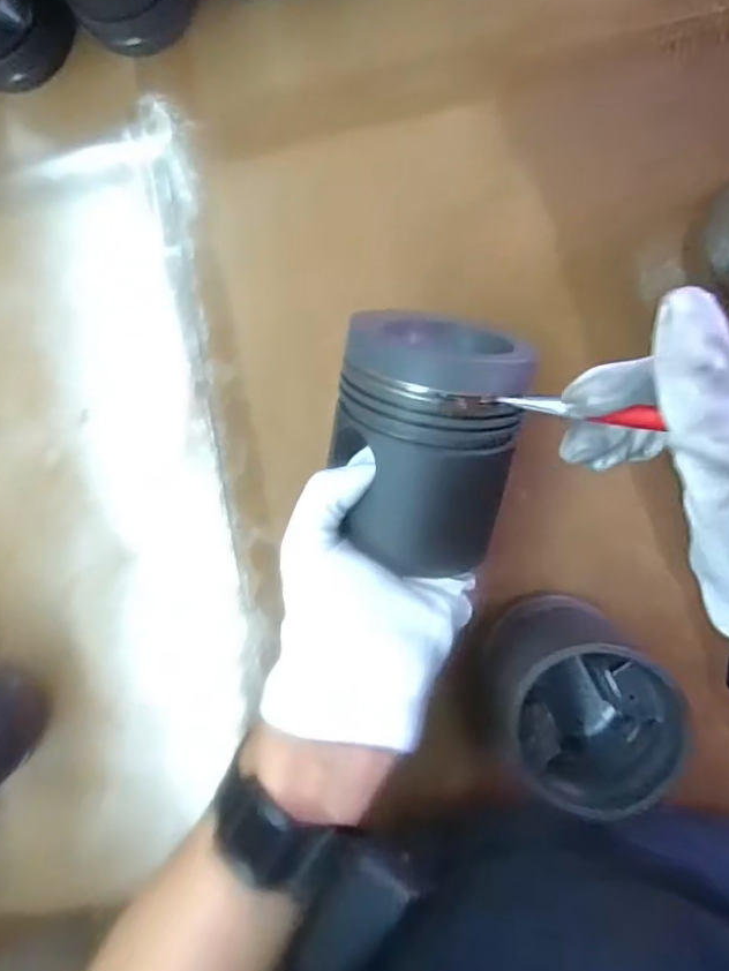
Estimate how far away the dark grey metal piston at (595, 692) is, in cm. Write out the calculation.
Edges: (583, 603), (583, 816)
Actual size: about 12.7 cm
Apparent size = 816 - 603 = 213 px
Focal length: about 660 px
Depth = focal length * actual size / apparent size = 660 * 12.7 / 213 = 39.4 cm
